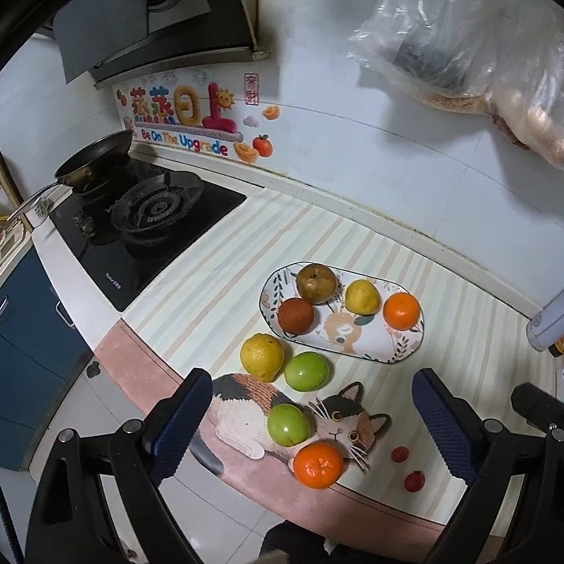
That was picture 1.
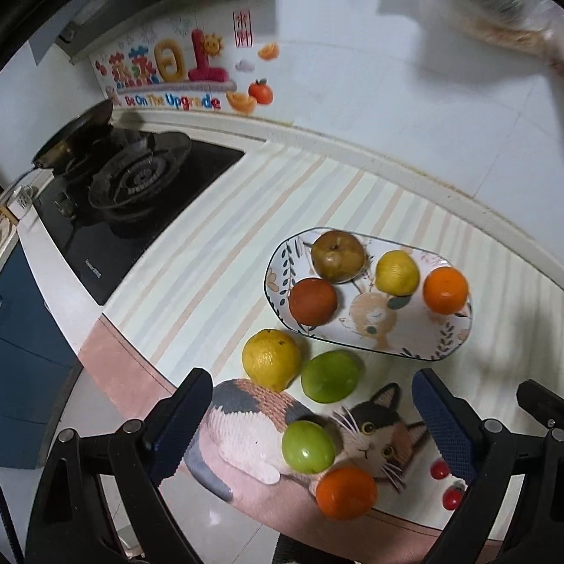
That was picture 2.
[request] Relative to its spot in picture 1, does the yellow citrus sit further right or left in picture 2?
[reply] Left
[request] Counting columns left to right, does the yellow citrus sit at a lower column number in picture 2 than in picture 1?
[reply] Yes
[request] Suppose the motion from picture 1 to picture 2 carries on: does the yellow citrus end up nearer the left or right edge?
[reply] Left
